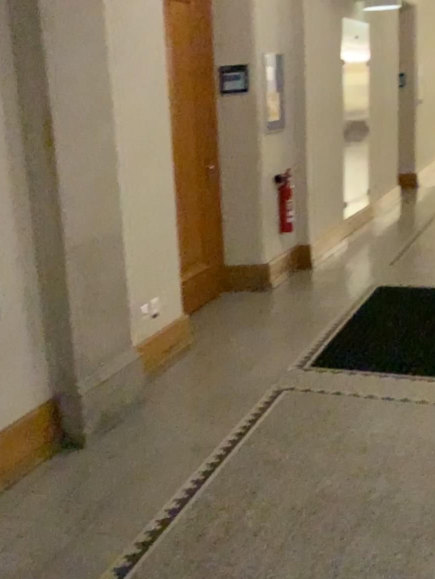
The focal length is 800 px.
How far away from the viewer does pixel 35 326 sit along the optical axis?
3435 millimetres

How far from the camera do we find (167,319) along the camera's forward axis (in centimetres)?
464

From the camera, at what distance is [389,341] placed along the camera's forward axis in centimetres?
494

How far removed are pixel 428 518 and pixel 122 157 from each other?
232 cm

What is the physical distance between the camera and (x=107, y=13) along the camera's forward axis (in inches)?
154

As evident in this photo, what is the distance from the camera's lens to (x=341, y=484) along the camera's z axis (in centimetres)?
311

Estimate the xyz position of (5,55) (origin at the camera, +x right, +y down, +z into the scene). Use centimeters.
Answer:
(-85, -95, 317)

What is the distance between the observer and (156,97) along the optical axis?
4.35 metres

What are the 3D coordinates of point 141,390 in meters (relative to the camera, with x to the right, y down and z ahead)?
(-0.41, 0.54, 4.24)

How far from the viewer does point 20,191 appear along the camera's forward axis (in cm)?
329

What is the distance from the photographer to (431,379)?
14.0ft

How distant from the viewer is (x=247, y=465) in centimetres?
331

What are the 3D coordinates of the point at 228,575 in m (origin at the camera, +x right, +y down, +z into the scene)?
(0.03, 0.90, 2.53)
